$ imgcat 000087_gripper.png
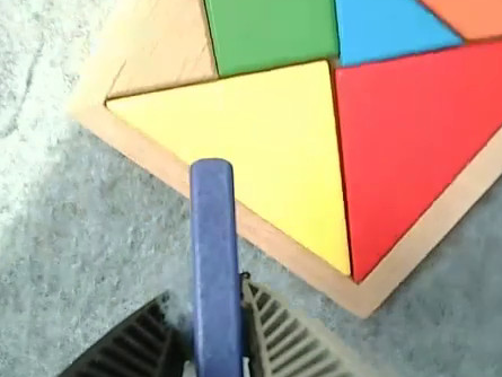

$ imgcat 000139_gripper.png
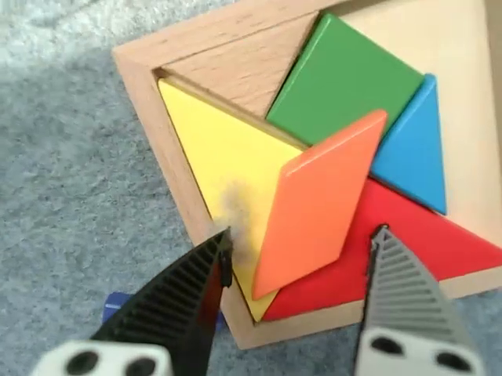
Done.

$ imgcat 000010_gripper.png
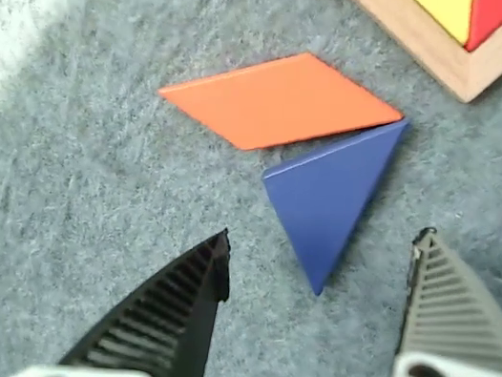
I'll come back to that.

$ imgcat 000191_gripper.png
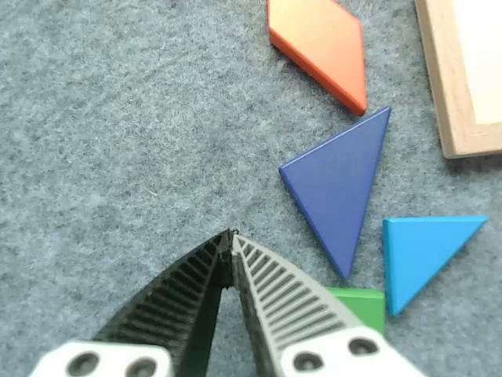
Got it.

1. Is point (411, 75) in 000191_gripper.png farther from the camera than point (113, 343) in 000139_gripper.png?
yes
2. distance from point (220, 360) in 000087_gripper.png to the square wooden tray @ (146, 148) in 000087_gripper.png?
roughly 7.9 cm
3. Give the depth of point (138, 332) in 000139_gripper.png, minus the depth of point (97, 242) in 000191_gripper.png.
-5.9 cm
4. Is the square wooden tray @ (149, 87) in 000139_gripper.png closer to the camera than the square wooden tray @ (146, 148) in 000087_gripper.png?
yes
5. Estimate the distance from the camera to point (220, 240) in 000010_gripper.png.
roughly 12.4 cm
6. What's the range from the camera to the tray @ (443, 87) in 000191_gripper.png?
roughly 12.8 cm
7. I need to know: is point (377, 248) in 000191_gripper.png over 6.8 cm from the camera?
yes
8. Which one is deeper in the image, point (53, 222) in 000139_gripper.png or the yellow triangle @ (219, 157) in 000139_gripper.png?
point (53, 222) in 000139_gripper.png
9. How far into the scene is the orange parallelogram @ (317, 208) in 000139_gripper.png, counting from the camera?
roughly 11.4 cm
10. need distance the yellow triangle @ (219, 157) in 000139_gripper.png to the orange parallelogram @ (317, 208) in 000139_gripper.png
roughly 3.6 cm
